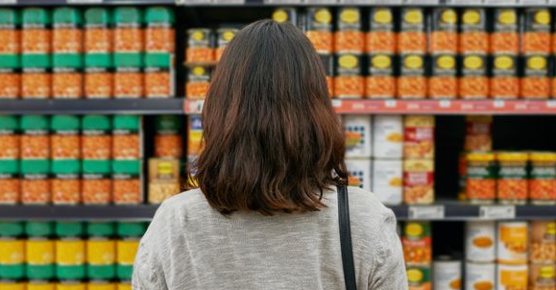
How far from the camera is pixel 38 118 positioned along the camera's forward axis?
3.04 metres

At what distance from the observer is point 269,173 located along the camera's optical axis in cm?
101

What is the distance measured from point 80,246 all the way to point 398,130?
1.58m

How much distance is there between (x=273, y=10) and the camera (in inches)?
137

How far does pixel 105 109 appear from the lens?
2978mm

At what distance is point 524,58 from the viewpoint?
295 centimetres

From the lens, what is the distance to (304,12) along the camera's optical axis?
9.92 ft

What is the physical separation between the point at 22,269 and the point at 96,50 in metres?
1.09

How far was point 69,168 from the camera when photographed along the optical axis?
9.94 feet

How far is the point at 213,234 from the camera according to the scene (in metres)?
1.04

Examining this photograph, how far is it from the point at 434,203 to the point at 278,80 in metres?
2.20

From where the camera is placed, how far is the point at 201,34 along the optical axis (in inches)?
118

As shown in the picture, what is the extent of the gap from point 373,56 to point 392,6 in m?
0.25

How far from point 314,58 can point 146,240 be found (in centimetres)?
42

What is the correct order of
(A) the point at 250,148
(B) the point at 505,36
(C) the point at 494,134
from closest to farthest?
(A) the point at 250,148 < (B) the point at 505,36 < (C) the point at 494,134

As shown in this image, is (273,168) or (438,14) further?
(438,14)

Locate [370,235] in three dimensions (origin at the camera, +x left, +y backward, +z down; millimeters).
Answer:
(-148, -1034, 145)

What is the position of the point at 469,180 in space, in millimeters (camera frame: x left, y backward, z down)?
(-897, -3017, 165)

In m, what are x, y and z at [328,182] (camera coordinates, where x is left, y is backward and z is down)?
(-0.08, -1.06, 0.06)

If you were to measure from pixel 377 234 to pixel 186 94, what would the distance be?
2.11m

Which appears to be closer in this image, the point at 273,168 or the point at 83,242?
the point at 273,168

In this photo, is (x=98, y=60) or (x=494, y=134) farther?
(x=494, y=134)

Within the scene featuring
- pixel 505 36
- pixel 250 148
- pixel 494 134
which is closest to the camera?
pixel 250 148
